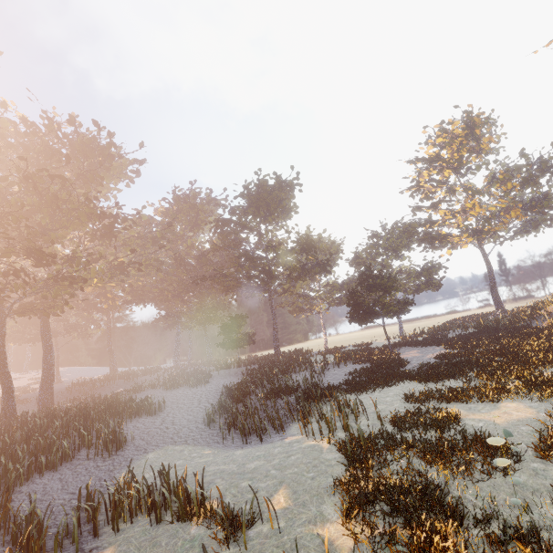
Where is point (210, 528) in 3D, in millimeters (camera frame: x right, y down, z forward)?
(-1818, 6897, 8017)

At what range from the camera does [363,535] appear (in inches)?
269

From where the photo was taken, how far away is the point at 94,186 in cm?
4010

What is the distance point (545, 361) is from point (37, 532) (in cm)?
2376

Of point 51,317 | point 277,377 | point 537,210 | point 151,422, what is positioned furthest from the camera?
point 51,317

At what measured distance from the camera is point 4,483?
41.8 ft

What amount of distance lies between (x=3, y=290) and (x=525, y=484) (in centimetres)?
3043

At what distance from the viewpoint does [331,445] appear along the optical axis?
11807mm

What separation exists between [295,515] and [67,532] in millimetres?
7170

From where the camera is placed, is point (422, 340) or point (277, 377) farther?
point (422, 340)

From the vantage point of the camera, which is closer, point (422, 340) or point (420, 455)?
point (420, 455)

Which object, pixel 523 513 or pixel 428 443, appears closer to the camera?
pixel 523 513

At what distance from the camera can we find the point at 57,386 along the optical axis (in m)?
50.3

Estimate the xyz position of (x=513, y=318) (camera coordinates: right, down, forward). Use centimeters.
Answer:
(2664, 467, 3349)

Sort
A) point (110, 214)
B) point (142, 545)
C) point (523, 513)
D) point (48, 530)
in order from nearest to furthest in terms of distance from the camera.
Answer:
1. point (523, 513)
2. point (142, 545)
3. point (48, 530)
4. point (110, 214)

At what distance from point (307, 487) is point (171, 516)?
411 centimetres

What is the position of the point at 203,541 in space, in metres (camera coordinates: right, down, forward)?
(-1.91, 6.87, 7.60)

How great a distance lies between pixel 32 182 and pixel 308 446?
2881cm

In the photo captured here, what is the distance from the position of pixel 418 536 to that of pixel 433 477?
2814 millimetres

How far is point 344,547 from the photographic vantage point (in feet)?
21.6

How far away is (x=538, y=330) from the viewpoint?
25417mm

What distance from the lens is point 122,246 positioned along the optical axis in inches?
1457

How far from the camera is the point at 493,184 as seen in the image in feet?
161
